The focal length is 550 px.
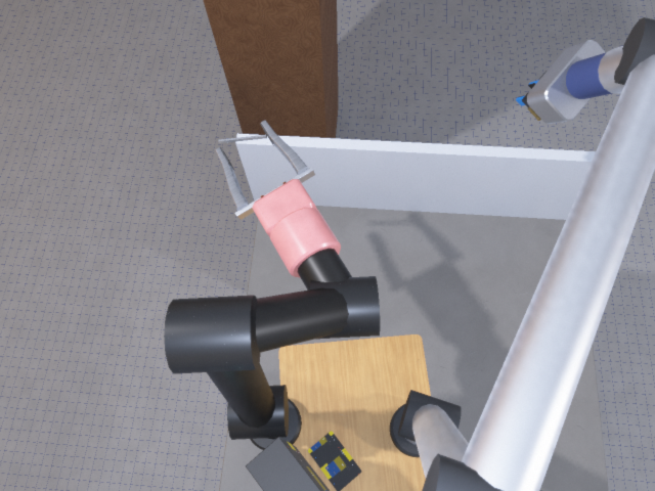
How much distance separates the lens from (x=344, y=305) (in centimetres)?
62.5

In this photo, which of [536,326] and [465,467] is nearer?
[465,467]

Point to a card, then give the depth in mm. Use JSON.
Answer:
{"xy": [335, 460], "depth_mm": 951}

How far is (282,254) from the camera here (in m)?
0.681

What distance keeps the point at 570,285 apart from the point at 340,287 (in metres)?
0.276

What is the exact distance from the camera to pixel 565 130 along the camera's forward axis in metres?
2.186

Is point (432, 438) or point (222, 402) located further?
point (222, 402)

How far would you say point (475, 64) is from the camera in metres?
2.325

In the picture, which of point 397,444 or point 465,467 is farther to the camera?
point 397,444

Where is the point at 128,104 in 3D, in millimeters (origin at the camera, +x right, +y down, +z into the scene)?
(-832, -588, 2295)

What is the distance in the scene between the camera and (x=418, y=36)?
239.4cm

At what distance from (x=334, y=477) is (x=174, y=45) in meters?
2.065

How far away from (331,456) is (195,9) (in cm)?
219.0

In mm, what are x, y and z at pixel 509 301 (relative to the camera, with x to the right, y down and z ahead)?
(349, 107, 1054)

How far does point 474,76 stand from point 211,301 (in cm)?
206.8

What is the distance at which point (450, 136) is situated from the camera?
2190 millimetres

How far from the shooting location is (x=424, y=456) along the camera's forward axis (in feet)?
1.752

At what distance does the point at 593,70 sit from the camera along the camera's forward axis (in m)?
0.663
